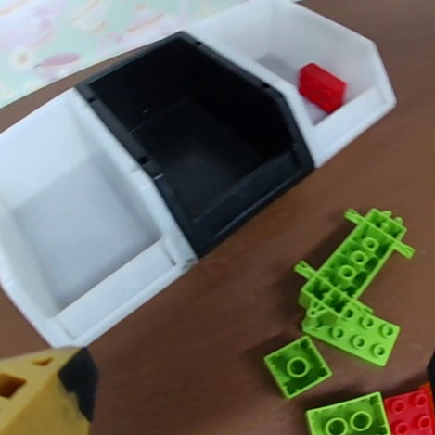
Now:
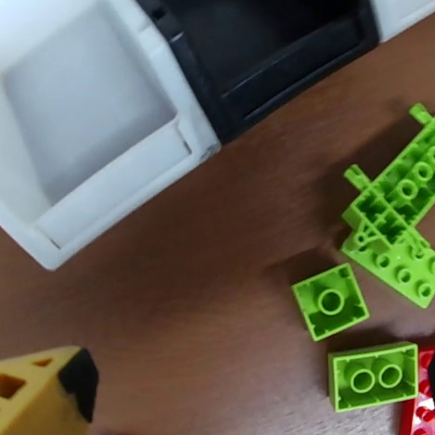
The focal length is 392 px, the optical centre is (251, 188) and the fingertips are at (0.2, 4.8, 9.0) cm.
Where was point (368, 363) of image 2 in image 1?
[339, 412]
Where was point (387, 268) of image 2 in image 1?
[342, 338]
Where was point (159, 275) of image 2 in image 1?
[157, 365]
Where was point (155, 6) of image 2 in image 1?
[141, 154]
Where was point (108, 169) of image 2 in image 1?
[111, 277]
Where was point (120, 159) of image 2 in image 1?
[119, 271]
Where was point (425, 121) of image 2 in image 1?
[357, 220]
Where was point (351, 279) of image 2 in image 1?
[312, 347]
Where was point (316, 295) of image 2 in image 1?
[284, 364]
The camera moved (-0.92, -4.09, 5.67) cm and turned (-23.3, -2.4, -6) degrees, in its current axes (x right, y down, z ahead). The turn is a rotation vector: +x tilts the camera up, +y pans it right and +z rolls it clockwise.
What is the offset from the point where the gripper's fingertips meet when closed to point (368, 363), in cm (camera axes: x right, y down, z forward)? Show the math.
Match in image 1: (339, 412)
Lens distortion: too large to triangulate
Depth ≈ 19.0 cm
Right of the camera ≈ 6.4 cm
Down from the camera ≈ 9.6 cm
From the fingertips = (right, down, depth) − fingertips = (6.4, 9.6, 19.0) − (0.2, 4.8, 9.0) = (6.2, 4.8, 10.0) cm
Between the fingers? no
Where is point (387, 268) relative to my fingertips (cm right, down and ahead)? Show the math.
Match in image 1: (342, 338)
Lens distortion: too large to triangulate
Depth ≈ 20.3 cm
Right of the camera ≈ 7.5 cm
Down from the camera ≈ 4.4 cm
From the fingertips = (right, down, depth) − fingertips = (7.5, 4.4, 20.3) − (0.2, 4.8, 9.0) = (7.3, -0.4, 11.3) cm
Between the fingers? no
